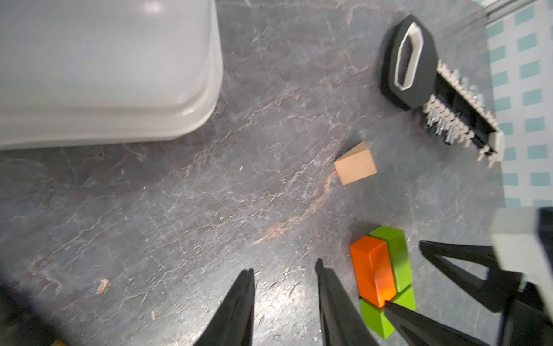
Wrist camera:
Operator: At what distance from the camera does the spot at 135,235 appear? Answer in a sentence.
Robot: In this image, the depth of the spot at 135,235 is roughly 15 cm.
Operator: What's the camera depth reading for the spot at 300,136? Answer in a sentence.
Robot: As far as I can tell, the spot at 300,136 is 22 cm from the camera.
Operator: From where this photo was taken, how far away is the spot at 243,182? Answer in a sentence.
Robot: The scene depth at the spot at 243,182 is 19 cm.
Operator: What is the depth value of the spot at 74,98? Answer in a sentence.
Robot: The range from the camera to the spot at 74,98 is 7 cm.
